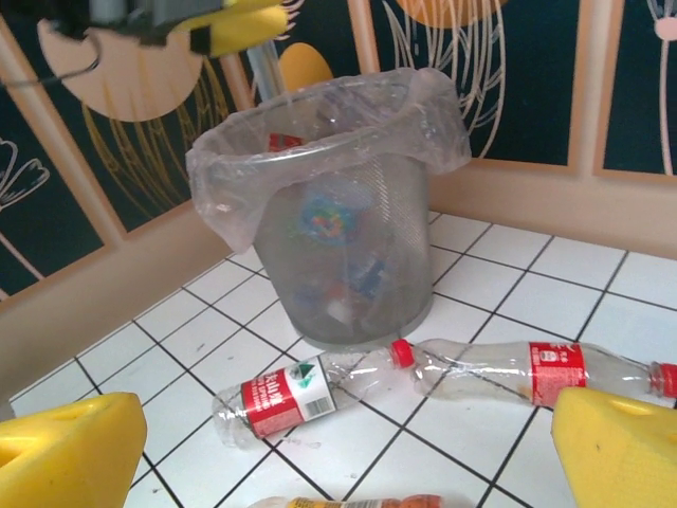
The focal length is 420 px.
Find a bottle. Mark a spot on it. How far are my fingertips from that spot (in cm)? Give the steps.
Where the fingertips would meet: pixel (347, 412), depth ≈ 9.3 cm
Bottle: pixel (273, 402), depth ≈ 43.0 cm
Ahead = object depth − fingertip depth = 43.0 − 9.3 = 33.7 cm
Right of the fingertips ≈ -6.9 cm
Down from the fingertips ≈ 11.4 cm
Straight-line distance = √(ahead² + right² + down²) = √(33.7² + (-6.9)² + 11.4²) = 36.2 cm
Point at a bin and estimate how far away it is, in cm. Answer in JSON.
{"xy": [330, 211], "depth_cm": 41.5}
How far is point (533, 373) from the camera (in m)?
0.390
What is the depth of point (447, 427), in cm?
42.5
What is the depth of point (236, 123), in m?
0.535
